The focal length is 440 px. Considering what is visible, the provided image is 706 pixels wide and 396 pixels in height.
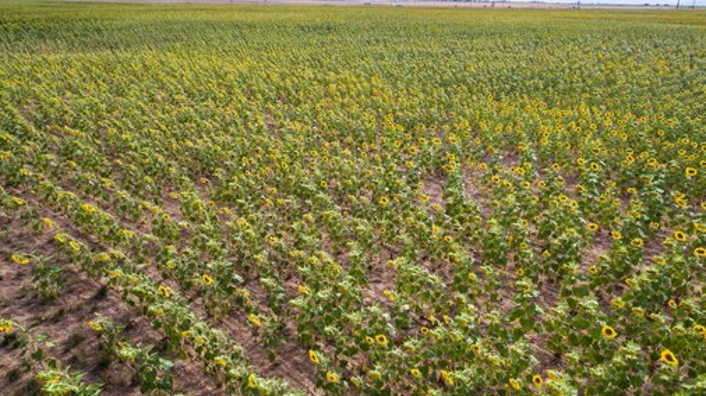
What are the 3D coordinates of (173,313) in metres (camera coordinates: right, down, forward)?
(-2.16, 1.39, 5.52)

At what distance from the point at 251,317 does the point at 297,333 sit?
38.0 inches

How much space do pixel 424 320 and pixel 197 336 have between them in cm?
317

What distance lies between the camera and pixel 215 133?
13.7 m

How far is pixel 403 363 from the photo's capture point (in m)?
5.52

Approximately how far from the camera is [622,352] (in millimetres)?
4694

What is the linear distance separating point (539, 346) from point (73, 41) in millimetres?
39568

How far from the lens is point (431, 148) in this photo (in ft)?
40.3

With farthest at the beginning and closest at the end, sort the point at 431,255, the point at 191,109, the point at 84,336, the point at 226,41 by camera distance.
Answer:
1. the point at 226,41
2. the point at 191,109
3. the point at 431,255
4. the point at 84,336

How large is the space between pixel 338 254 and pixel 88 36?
1476 inches

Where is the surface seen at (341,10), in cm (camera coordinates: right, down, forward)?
(-184, -3034, 7111)

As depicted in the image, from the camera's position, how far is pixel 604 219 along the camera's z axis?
8.30 metres

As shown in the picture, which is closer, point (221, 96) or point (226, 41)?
point (221, 96)

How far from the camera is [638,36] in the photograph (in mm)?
37706

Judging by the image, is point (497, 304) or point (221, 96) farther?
point (221, 96)

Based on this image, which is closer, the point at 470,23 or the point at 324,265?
the point at 324,265

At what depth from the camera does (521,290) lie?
5.90m

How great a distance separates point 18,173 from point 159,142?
3322mm

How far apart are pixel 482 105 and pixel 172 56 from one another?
61.8ft

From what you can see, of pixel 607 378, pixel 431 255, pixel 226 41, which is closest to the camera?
pixel 607 378

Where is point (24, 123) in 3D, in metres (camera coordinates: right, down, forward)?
(-8.82, -2.02, 12.41)

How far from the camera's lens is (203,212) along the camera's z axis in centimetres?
846

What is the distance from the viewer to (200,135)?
13787mm
